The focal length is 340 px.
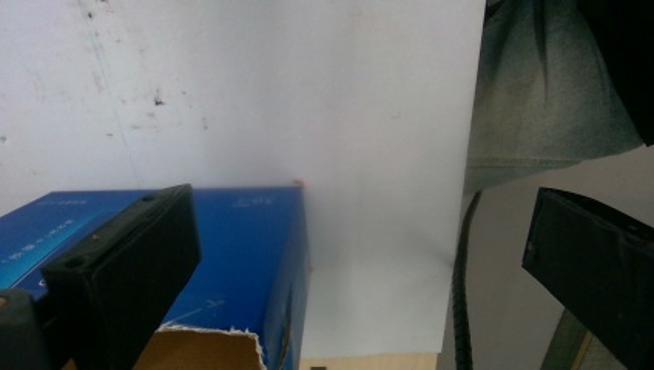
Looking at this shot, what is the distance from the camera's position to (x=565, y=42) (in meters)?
0.353

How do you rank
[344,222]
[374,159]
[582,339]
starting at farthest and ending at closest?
1. [582,339]
2. [344,222]
3. [374,159]

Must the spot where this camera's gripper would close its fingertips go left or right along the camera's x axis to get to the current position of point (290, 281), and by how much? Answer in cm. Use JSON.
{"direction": "left", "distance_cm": 3.5}

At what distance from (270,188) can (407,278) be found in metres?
0.166

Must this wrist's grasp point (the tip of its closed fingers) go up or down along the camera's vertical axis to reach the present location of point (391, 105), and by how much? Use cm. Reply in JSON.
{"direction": "up", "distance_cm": 7.2}

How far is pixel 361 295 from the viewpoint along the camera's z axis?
35.2 centimetres

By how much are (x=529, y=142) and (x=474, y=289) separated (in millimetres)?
969

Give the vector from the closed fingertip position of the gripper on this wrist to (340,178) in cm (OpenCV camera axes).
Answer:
(0.1, -1.4, 18.4)

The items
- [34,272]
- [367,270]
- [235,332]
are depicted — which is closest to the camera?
[235,332]

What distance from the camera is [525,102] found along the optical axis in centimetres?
37.4

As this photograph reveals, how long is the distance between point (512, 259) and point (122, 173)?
120.8cm

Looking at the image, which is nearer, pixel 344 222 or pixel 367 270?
pixel 344 222

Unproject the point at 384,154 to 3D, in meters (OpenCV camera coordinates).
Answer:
(0.049, -0.026, 0.287)

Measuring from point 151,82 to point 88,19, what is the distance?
0.061 metres

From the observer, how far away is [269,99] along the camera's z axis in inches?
10.70

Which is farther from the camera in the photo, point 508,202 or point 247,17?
point 508,202

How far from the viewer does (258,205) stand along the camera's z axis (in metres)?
0.273

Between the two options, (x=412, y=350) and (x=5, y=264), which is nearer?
(x=5, y=264)

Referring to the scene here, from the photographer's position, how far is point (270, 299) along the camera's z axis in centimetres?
18.2

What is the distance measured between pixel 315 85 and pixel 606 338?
0.237 m

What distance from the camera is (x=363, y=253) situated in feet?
1.083

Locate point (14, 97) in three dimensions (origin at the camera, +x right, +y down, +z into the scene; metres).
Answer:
(-0.265, -0.074, 0.282)

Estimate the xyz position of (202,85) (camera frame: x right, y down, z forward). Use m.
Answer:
(-0.101, -0.081, 0.270)

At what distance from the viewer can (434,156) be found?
11.24 inches

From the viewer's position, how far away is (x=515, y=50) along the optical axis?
379 millimetres

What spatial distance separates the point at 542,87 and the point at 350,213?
25.9 cm

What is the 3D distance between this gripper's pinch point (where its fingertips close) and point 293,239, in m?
0.149
